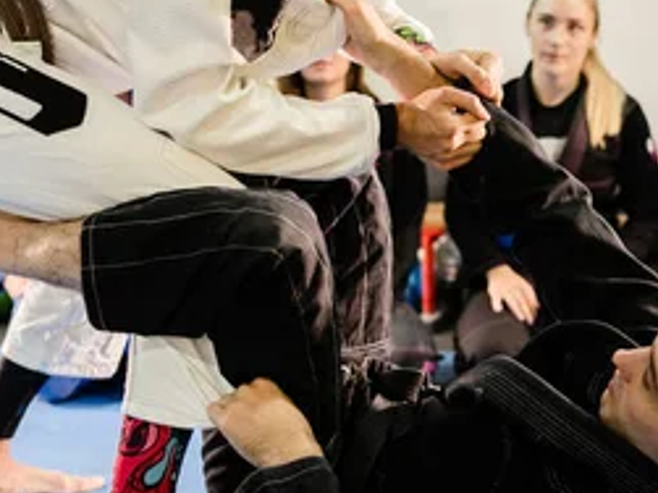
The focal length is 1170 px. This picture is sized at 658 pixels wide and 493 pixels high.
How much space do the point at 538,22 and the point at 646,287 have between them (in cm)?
221

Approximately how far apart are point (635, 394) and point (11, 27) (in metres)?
1.16

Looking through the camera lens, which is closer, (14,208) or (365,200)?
(14,208)

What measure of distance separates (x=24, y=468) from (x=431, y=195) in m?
2.87

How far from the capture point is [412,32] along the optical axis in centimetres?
240

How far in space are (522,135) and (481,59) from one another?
0.98 ft

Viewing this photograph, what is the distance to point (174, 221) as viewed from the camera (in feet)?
5.79

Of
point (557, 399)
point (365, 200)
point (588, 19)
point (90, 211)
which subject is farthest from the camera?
point (588, 19)

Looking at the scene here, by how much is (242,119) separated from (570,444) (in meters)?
0.69

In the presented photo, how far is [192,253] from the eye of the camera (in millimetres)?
1743

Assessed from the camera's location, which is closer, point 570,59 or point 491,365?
point 491,365

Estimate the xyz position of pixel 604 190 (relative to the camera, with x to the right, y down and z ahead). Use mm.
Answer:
(958, -195, 4008)

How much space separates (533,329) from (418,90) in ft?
5.74

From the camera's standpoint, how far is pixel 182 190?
1.82 metres

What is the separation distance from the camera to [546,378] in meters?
1.81

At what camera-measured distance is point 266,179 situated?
2075 mm

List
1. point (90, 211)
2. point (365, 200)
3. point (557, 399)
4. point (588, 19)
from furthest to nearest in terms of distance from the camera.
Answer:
1. point (588, 19)
2. point (365, 200)
3. point (90, 211)
4. point (557, 399)

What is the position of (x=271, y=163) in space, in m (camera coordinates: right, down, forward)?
(-0.09, -0.13, 1.86)

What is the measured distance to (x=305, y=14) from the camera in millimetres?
2137

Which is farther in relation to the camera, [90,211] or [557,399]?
[90,211]

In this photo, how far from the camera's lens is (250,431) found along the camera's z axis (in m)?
1.63

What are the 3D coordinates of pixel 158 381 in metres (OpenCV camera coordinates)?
(-0.26, 0.21, 1.88)

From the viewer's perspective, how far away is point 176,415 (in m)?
1.85
